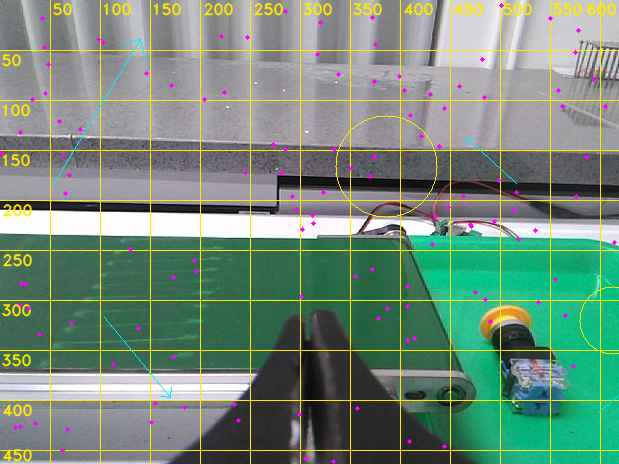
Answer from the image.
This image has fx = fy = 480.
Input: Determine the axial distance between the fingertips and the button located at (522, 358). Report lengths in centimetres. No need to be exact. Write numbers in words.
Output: eighteen centimetres
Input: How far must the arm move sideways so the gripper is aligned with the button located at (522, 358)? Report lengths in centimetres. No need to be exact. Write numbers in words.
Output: fourteen centimetres to the right
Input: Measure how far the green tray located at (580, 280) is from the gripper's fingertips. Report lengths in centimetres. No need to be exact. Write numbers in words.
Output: forty-four centimetres
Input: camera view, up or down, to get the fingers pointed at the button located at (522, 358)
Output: down
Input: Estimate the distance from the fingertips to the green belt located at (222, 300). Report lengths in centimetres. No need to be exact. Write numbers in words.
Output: twenty-one centimetres
